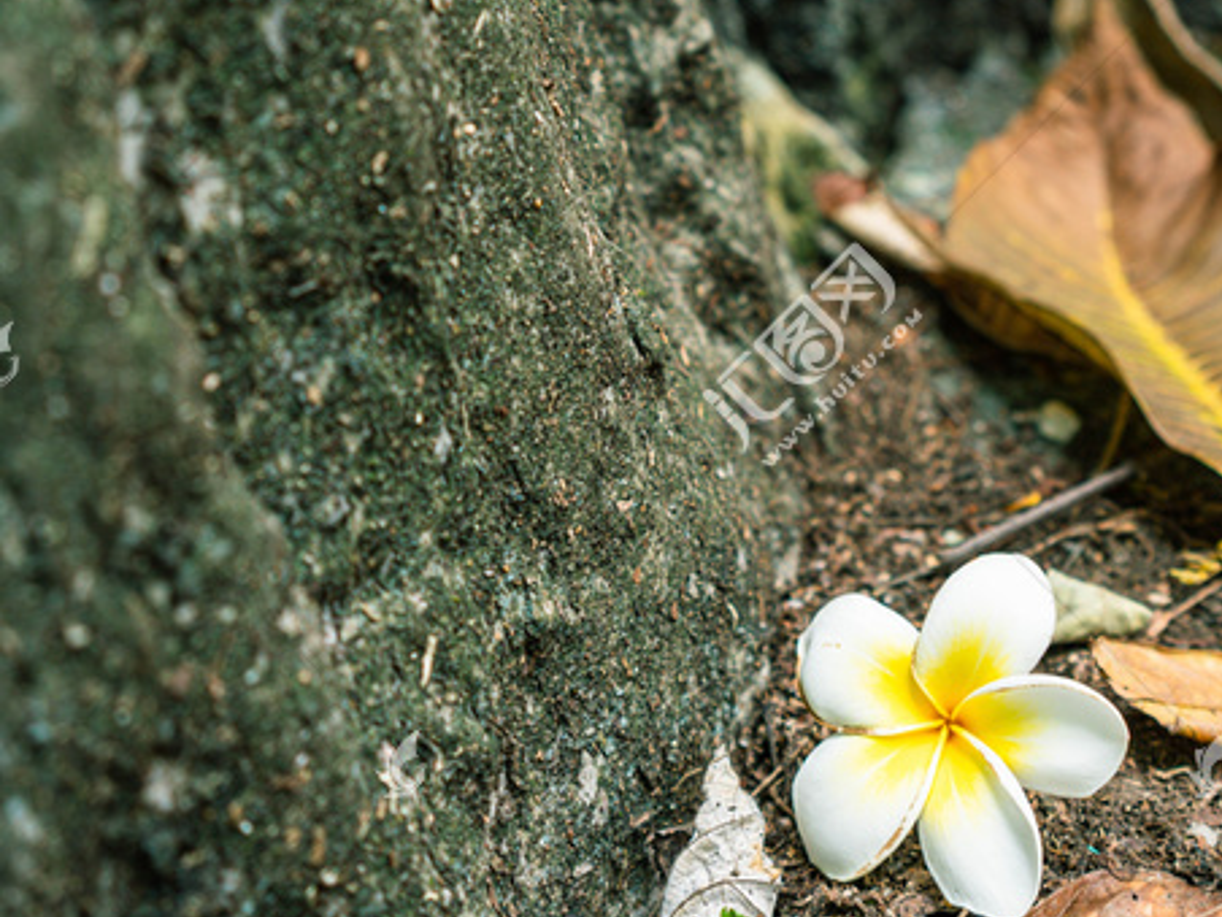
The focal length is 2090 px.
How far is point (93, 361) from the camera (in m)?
0.31
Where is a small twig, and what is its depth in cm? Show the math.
Location: (1017, 523)
Opposite edges: (885, 588), (1136, 466)
Size in pixels = √((1136 − 885)² + (588 − 466)²) = 279 px
Real size ≈ 6.6 cm
Distance = focal length × real size ÷ size in pixels = 2090 × 6.6 ÷ 279 = 49.4 cm
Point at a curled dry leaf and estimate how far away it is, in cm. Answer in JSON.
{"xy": [1177, 296], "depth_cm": 54.7}
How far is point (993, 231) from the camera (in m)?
0.56
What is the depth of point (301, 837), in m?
0.35
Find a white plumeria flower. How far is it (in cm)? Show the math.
Location: (947, 734)
Opposite edges: (947, 899), (982, 558)
Size in pixels = √((982 − 947)² + (899 − 558)²) = 343 px
Real size ≈ 6.7 cm
Distance = focal length × real size ÷ size in pixels = 2090 × 6.7 ÷ 343 = 40.8 cm
